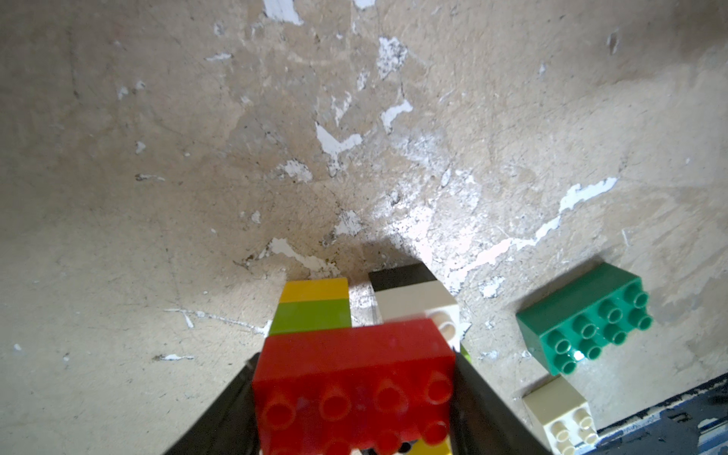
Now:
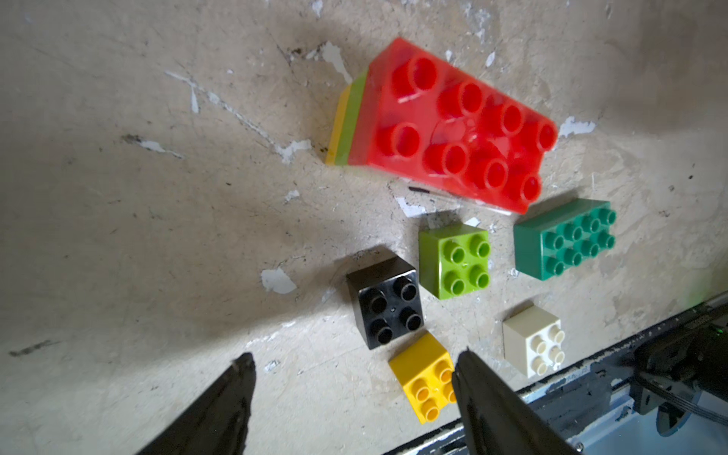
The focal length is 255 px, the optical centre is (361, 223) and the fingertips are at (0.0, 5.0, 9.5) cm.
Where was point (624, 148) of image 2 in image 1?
[674, 184]
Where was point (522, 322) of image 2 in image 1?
[543, 401]
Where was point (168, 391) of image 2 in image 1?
out of view
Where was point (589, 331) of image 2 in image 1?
[652, 381]
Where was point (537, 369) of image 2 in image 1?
[563, 451]
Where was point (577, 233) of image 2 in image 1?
[588, 330]
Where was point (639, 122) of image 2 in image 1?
[696, 145]
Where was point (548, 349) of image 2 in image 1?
[575, 432]
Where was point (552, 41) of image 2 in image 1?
[528, 120]
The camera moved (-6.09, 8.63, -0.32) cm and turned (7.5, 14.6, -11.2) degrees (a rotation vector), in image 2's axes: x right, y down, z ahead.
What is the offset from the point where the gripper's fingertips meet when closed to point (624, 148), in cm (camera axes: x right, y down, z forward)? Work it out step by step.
Same point in image 1: (674, 184)
Lens distortion: small
Without the rotation = (674, 184) rotated by (-7.5, -14.6, 11.2) degrees = (547, 265)
Shift in y = 265 - 148 = 117 px
Pixels from centre = 265 - 223 = 42 px
Depth = (focal length * move down - pixels from centre * move ahead) / shift = (255 * 8.63 - 42 * (-0.32)) / 117 = (2200.65 - (-13.44)) / 117 = 2214.09 / 117 = 18.9 cm
Right of the camera: about 19.6 cm
Down from the camera: about -5.2 cm
From the fingertips = (right, down, depth) - fingertips = (19.6, -5.2, 18.9) - (0.0, 5.0, 9.5) = (19.6, -10.2, 9.4) cm
Would the fingertips close on that exact spot? no
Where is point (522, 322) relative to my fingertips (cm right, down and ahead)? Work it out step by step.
Same point in image 1: (543, 401)
Lens distortion: small
Without the rotation = (543, 401) rotated by (-7.5, -14.6, 11.2) degrees = (434, 455)
Shift in y = 455 - 322 = 133 px
Pixels from centre = 455 - 223 = 232 px
Depth = (focal length * move down - pixels from centre * move ahead) / shift = (255 * 8.63 - 232 * (-0.32)) / 133 = (2200.65 - (-74.24)) / 133 = 2274.89 / 133 = 17.1 cm
Right of the camera: about 10.8 cm
Down from the camera: about 6.2 cm
From the fingertips = (right, down, depth) - fingertips = (10.8, 6.2, 17.1) - (0.0, 5.0, 9.5) = (10.8, 1.2, 7.6) cm
Would the fingertips close on that exact spot? no
